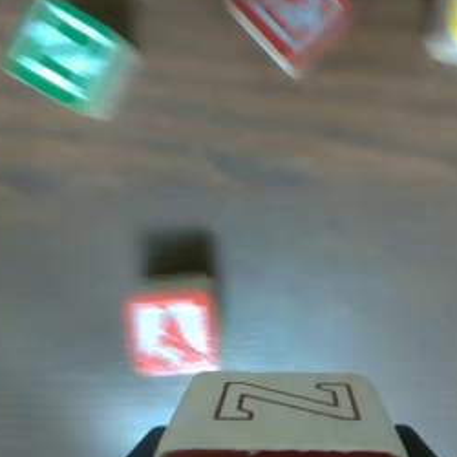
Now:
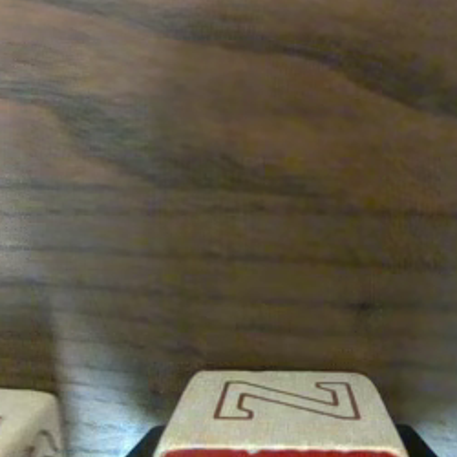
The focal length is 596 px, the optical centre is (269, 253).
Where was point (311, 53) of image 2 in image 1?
[305, 128]
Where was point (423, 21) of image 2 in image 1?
[344, 113]
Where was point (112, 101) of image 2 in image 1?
[232, 153]
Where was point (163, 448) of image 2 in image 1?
on the gripper
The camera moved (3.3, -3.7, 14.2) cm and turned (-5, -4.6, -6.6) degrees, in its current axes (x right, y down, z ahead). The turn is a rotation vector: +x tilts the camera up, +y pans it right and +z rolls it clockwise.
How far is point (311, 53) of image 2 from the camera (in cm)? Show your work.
Match in image 1: (305, 128)
Lens distortion: small
Without the rotation = (305, 128) rotated by (5, 4.6, 6.6) degrees = (372, 79)
Parallax in x = 372 - 311 = 61 px
Pixels from centre = 372 - 269 = 103 px
Depth = (focal length × move right - pixels from centre × move ahead) / parallax = (596 × 3.3 - 103 × 14.2) / 61 = (1966.8 - 1462.6) / 61 = 504.2 / 61 = 8.3 cm
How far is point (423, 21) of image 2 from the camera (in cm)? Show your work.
Match in image 1: (344, 113)
Lens distortion: small
Without the rotation = (344, 113) rotated by (5, 4.6, 6.6) degrees = (415, 67)
Parallax in y = 67 - 21 = 46 px
Pixels from centre = 67 - 253 = -186 px
Depth = (focal length × move down - pixels from centre × move ahead) / parallax = (596 × (-3.7) - (-186) × 14.2) / 46 = (-2205.2 - (-2641.2)) / 46 = 436 / 46 = 9.5 cm
